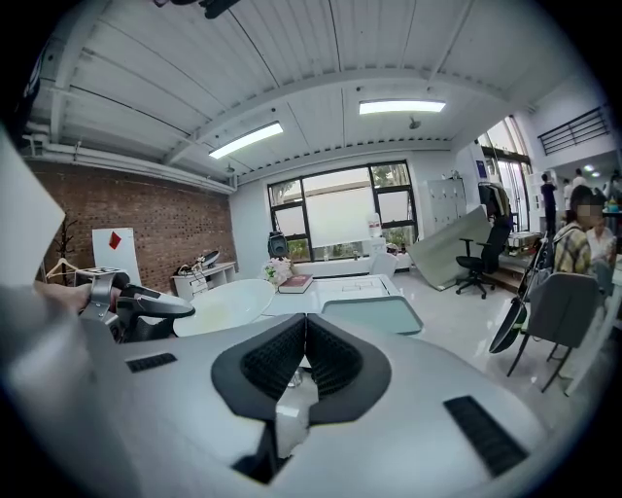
What's the camera depth reading for pixel 293,138?
2.41 meters

Pixel 365,142 closer than 2 meters to the lens? Answer yes or no.
No

the depth at pixel 233,159?
2.69 meters

What depth would a depth sensor at the camera report for pixel 215,202?
3.33 meters

In three-dimensional space, how far apart are pixel 296,249 and pixel 233,159?
2.60 meters

